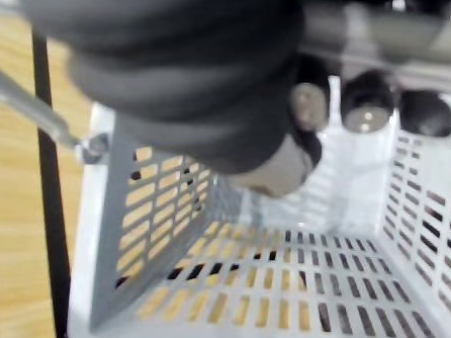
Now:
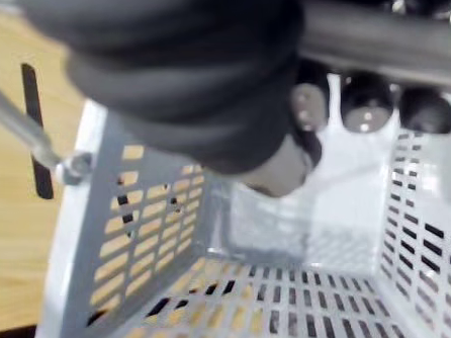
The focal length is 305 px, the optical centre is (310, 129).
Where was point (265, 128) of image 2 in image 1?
on the gripper
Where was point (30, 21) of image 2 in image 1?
on the gripper
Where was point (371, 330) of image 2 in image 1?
[390, 288]
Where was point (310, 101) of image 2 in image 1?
on the gripper
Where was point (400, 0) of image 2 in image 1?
on the gripper
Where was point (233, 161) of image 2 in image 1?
on the gripper
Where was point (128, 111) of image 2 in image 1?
on the gripper
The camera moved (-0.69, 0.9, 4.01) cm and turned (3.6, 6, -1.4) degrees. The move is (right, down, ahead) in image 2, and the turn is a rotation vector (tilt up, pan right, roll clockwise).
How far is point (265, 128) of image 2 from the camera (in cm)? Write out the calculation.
In image 1: it moves with the camera, so can't triangulate
Depth ≈ 6.7 cm
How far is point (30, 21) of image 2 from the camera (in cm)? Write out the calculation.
In image 1: it moves with the camera, so can't triangulate
Depth ≈ 4.5 cm
